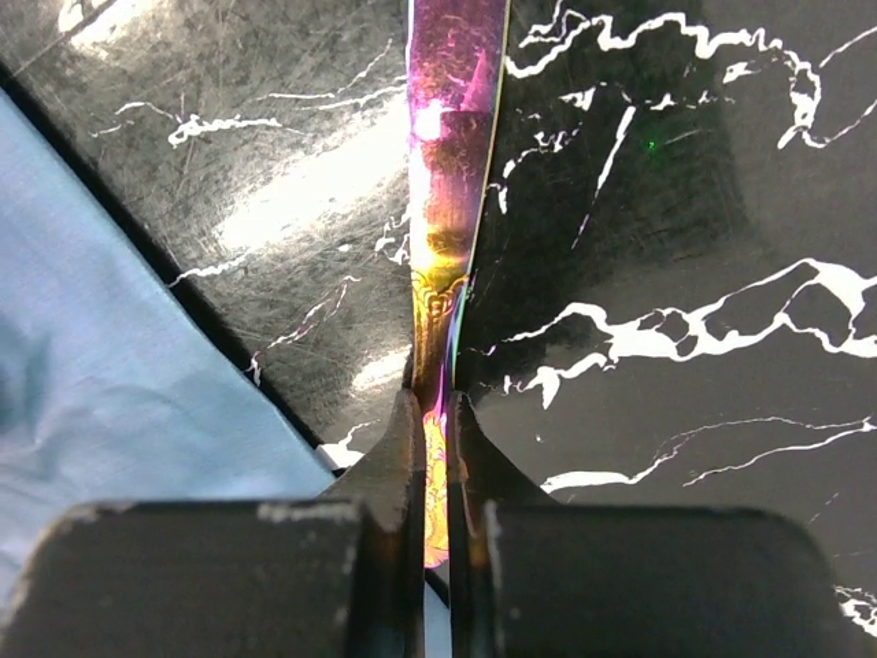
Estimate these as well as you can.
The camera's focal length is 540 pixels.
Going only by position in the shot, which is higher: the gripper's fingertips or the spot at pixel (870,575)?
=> the gripper's fingertips
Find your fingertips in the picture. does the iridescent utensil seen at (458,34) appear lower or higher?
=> higher
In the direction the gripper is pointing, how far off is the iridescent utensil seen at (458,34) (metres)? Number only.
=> 0.031
